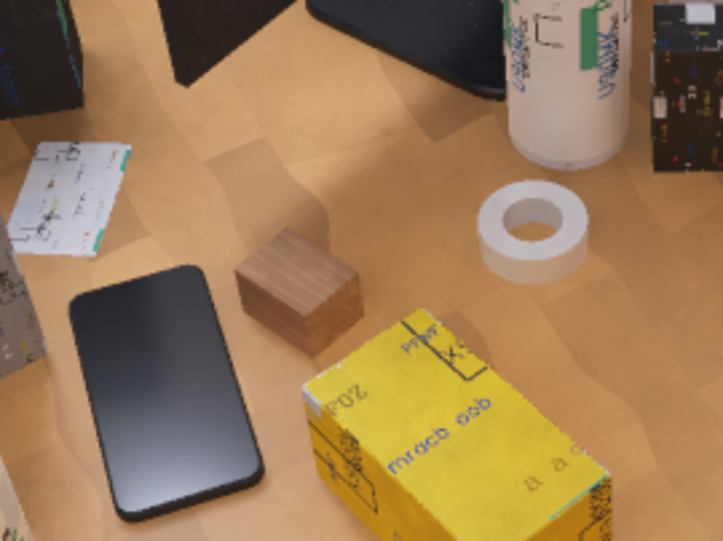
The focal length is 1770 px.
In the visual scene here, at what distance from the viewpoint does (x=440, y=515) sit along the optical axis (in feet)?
2.45

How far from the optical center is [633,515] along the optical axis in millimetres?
818

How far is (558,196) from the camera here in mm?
934

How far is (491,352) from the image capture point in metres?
0.89

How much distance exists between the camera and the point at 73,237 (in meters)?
0.97
